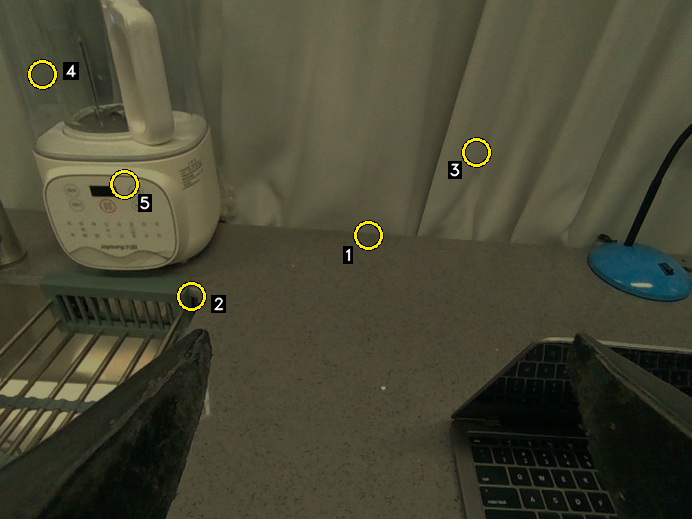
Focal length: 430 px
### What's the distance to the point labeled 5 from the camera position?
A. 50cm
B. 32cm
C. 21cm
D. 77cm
A

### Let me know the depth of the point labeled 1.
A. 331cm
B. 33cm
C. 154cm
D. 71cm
D

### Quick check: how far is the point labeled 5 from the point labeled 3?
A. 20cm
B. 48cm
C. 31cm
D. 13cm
B

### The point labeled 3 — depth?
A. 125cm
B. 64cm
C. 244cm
B

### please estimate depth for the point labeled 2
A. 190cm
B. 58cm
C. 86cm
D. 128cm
B

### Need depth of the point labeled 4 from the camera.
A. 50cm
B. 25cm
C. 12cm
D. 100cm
A

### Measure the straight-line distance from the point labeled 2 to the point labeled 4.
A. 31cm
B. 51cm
A

